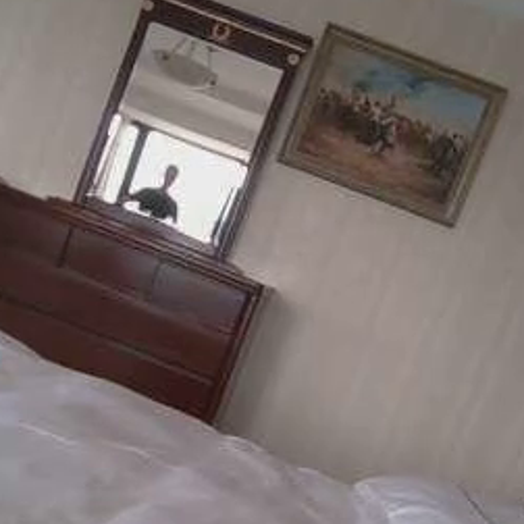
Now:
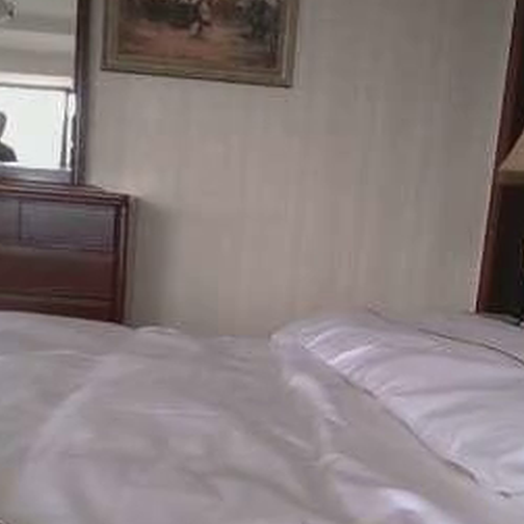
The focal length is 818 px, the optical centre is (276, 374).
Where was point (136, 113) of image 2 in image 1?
[296, 209]
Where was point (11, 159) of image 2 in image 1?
[169, 214]
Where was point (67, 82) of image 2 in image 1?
[244, 156]
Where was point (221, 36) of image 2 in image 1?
[400, 161]
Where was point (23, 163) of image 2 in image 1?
[177, 224]
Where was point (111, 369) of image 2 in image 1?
[175, 488]
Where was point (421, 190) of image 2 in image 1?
out of view
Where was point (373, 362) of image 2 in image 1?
out of view
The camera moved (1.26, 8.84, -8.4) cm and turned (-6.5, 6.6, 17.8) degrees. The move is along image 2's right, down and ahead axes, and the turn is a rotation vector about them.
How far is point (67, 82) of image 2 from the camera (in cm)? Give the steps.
In image 1: (244, 156)
Lens distortion: small
Corrected for the turn = (244, 156) rotated by (6.5, -6.6, -17.8) degrees = (63, 87)
Disparity in y = 87 - 82 = 5 px, too small to triangulate
Depth ≈ 333.6 cm
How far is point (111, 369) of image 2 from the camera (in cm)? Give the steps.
In image 1: (175, 488)
Lens distortion: small
Corrected for the turn = (175, 488) rotated by (6.5, -6.6, -17.8) degrees = (107, 437)
Disparity in y = 437 - 369 = 68 px
Pixels from centre = 437 - 374 = 63 px
Depth = (focal length × move down - pixels from centre × move ahead) / disparity = (818 × 8.84 - 63 × (-8.4)) / 68 = (7231.12 - (-529.2)) / 68 = 7760.32 / 68 = 114.1 cm
